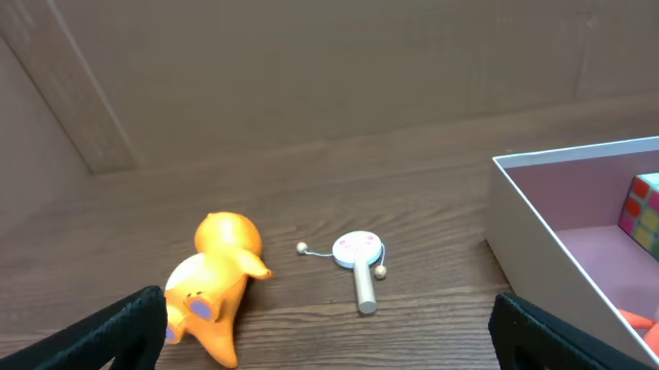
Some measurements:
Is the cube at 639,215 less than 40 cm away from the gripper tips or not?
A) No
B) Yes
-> B
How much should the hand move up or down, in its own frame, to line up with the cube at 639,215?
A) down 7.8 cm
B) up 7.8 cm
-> A
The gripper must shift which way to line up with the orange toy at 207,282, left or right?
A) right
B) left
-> B
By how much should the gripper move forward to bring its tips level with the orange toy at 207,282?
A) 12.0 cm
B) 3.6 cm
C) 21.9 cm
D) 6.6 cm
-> A
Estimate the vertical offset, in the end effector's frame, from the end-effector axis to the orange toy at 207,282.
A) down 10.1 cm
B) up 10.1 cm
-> A
